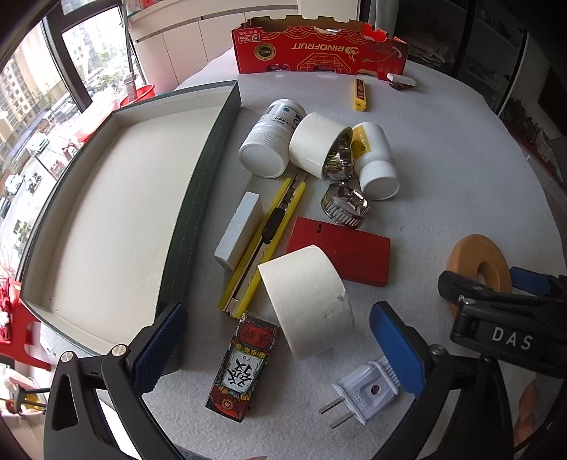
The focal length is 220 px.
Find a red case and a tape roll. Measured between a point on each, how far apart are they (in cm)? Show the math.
Red case: at (349, 253), depth ≈ 13.2 cm
Tape roll: at (307, 301), depth ≈ 8.1 cm
Difference in the image plane ≈ 3.7 cm
Depth difference = 13.2 − 8.1 = 5.1 cm
Distance = √(difference in the image plane² + depth difference²) = √(3.7² + 5.1²) = 6.3 cm
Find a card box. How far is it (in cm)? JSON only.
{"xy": [239, 368], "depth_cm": 10.5}
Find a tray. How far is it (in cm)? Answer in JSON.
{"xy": [198, 198], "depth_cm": 14.6}
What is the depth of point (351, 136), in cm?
14.9
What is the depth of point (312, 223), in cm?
14.2
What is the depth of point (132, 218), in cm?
16.0
